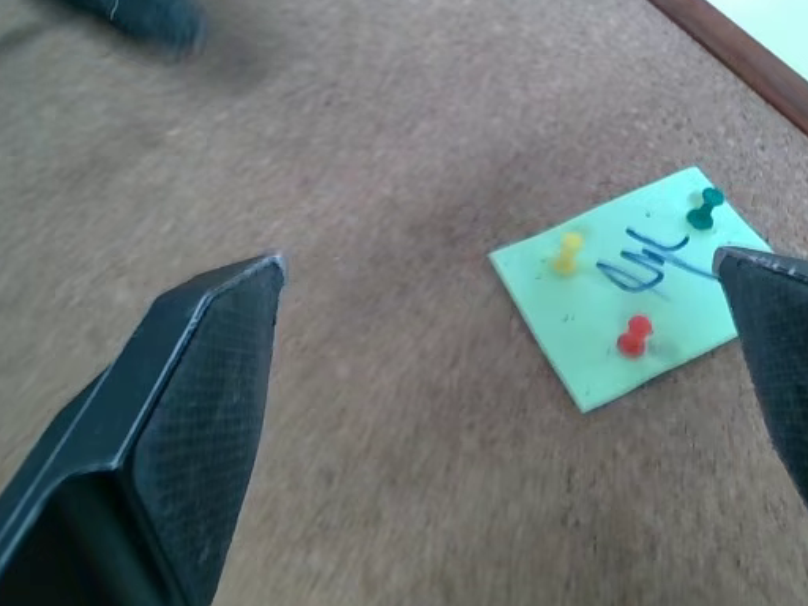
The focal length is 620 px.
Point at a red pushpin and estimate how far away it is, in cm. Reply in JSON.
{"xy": [635, 333], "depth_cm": 16.9}
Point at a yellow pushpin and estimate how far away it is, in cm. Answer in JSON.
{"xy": [567, 253], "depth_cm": 18.3}
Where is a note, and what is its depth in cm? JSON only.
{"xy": [632, 281], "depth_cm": 17.9}
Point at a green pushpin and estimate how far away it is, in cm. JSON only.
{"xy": [703, 210], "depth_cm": 18.8}
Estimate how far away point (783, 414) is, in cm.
8.4
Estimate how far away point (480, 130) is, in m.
0.21
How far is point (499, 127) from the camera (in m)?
0.21
